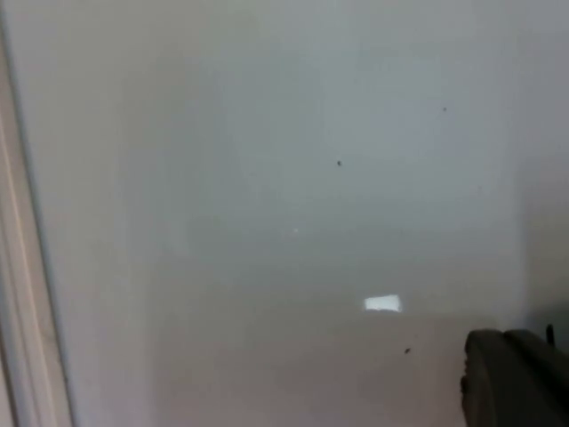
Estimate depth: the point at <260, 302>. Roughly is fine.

11 cm from the camera.

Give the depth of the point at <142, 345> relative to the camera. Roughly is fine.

It's about 11 cm away.

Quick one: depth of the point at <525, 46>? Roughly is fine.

Close to 13 cm.

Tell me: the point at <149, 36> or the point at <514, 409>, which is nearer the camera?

Going with the point at <514, 409>.

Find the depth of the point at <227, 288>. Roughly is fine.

Maybe 11 cm.

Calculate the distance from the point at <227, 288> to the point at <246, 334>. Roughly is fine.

Roughly 1 cm.

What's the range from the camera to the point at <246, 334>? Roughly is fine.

It's roughly 11 cm from the lens.

